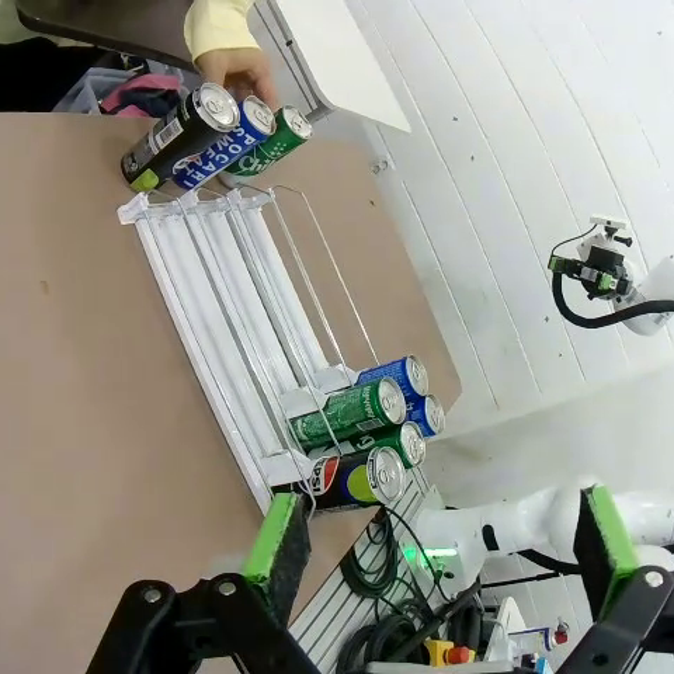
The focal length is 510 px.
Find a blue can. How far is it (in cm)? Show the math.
Position in the image: (426, 410)
Edges: (420, 399), (432, 435)
Span in pixels = √((432 − 420)² + (435 − 399)²) = 38 px
Physical span ≈ 4.5 cm
Depth = focal length × physical span / span in pixels = 510 × 4.5 / 38 = 60.4 cm
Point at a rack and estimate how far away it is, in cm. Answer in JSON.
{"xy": [266, 372], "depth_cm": 57.3}
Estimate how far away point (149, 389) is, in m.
0.44
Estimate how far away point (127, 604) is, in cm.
9.2
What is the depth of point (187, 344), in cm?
49.1
